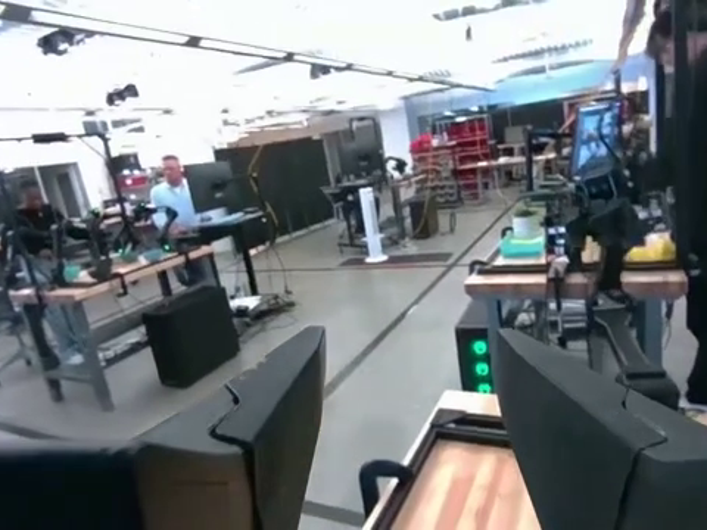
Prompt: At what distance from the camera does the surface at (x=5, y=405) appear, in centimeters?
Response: About 371.4 centimeters.

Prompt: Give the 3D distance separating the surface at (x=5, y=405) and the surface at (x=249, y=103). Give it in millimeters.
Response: Looks like 3987 millimeters.

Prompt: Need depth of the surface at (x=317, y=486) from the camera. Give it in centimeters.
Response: 223.1 centimeters.

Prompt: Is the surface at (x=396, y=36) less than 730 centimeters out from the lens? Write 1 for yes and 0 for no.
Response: 1

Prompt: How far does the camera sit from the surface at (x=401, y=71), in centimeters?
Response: 576.4 centimeters, roughly.

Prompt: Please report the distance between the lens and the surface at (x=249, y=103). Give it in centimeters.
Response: It's roughly 588.1 centimeters from the lens.

